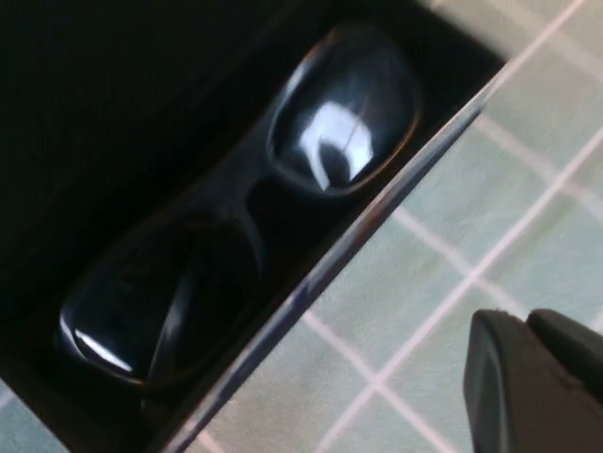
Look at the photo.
Query: Compute the depth of the spot at pixel (454, 398) in camera coordinates. I need it in mm.
Result: Looks like 183 millimetres.
Query: The spot at pixel (509, 91): less than 100 millimetres from camera? (Y/N)
Result: N
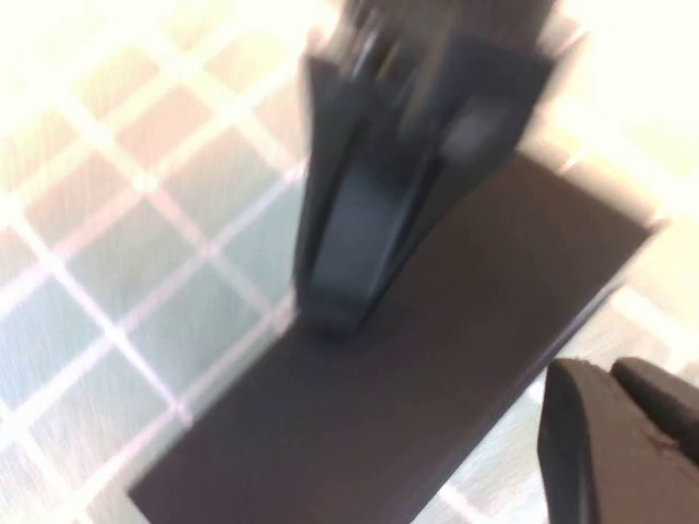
Query: Compute the depth of the spot at pixel (95, 45) in camera coordinates. I need it in mm.
Result: Looks like 359 millimetres.
Query: The spot at pixel (268, 107): less than 160 millimetres from camera? (Y/N)
Result: N
